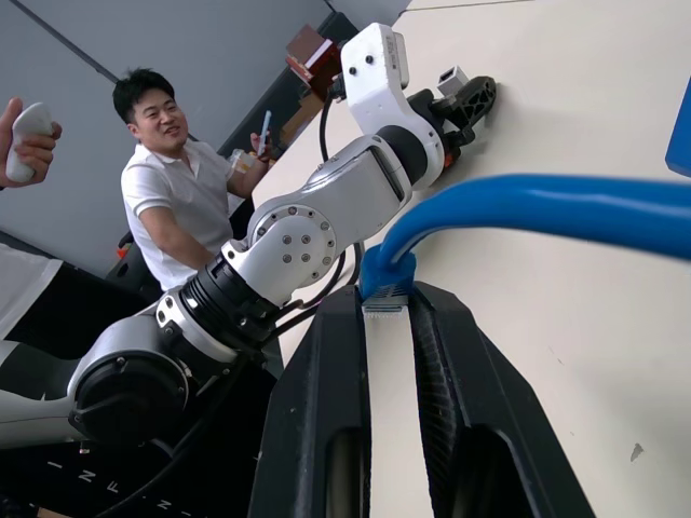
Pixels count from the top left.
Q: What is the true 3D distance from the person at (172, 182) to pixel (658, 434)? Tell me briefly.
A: Estimated: 43.1 inches.
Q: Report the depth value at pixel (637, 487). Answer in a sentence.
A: Pixel (637, 487) sits about 6.2 inches away.
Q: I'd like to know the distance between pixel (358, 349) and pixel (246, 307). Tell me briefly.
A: ~8.2 inches
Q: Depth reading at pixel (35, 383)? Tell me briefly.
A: Somewhere near 10.7 inches.
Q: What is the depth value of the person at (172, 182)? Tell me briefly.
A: Looks like 42.1 inches.
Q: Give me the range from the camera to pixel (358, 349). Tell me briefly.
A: Close to 2.8 inches.
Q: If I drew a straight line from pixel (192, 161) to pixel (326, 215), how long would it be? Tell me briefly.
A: Just about 39.0 inches.
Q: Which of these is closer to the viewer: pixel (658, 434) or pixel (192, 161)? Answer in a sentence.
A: Pixel (658, 434) sits closer.
